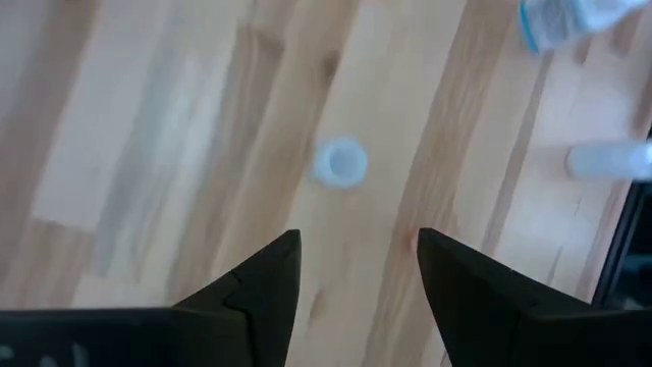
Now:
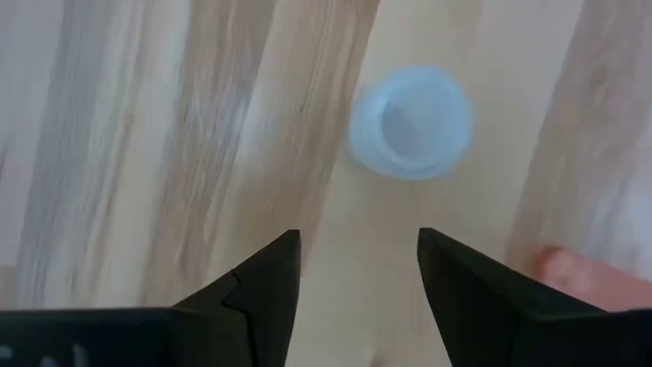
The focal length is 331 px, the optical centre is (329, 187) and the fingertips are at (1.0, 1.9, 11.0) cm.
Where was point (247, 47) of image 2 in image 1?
[255, 110]
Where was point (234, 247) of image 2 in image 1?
[240, 227]
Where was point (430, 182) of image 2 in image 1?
[352, 189]
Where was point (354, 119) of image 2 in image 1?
[315, 157]
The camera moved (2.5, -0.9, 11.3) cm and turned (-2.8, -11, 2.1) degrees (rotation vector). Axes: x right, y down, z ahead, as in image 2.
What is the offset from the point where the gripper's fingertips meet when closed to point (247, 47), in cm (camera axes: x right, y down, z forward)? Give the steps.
In image 1: (255, 110)
Lens distortion: small
With the camera's turn undone = (255, 110) rotated by (2.8, 11, -2.1) degrees = (316, 96)
Shift in x = 316 - 247 = 69 px
Pixels from centre = 316 - 329 = -13 px
Depth = (focal length * move right - pixels from centre * move ahead) / shift = (331 * 2.5 - (-13) * 11.3) / 69 = (827.5 - (-146.9)) / 69 = 974.4 / 69 = 14.1 cm
Right of the camera = (x - centre x) * depth / focal length = (247 - 329) * 14.1 / 331 = -3.5 cm
Down from the camera = (y - centre y) * depth / focal length = (47 - 187) * 14.1 / 331 = -6.0 cm
From the fingertips = (right, down, depth) - fingertips = (-3.5, -6.0, 14.1) - (1.0, 1.9, 11.0) = (-4.5, -7.9, 3.1) cm
Between the fingers? no
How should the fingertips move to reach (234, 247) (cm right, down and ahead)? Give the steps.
In image 1: (240, 227)
Lens distortion: small
With the camera's turn undone = (240, 227) rotated by (2.8, 11, -2.1) degrees = (307, 212)
Shift in x = 307 - 234 = 73 px
Pixels from centre = 307 - 329 = -22 px
Depth = (focal length * move right - pixels from centre * move ahead) / shift = (331 * 2.5 - (-22) * 11.3) / 73 = (827.5 - (-248.6)) / 73 = 1076.1 / 73 = 14.7 cm
Right of the camera = (x - centre x) * depth / focal length = (234 - 329) * 14.7 / 331 = -4.2 cm
Down from the camera = (y - centre y) * depth / focal length = (247 - 187) * 14.7 / 331 = 2.7 cm
From the fingertips = (right, down, depth) - fingertips = (-4.2, 2.7, 14.7) - (1.0, 1.9, 11.0) = (-5.2, 0.8, 3.7) cm
Between the fingers? no
